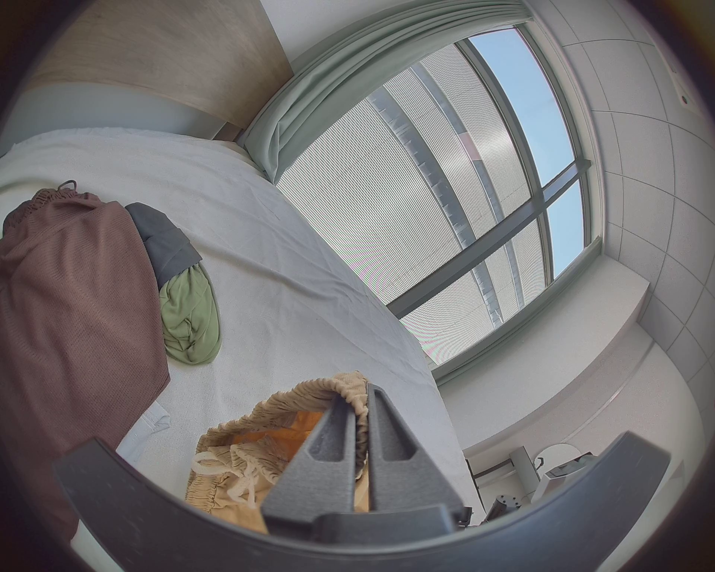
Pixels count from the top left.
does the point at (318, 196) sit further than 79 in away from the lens No.
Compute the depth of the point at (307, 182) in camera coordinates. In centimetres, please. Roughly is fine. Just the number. 102
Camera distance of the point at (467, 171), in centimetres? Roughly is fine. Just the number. 109
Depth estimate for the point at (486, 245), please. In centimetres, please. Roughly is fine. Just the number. 132
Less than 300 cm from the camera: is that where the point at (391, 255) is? Yes.
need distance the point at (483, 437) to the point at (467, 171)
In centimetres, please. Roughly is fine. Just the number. 219
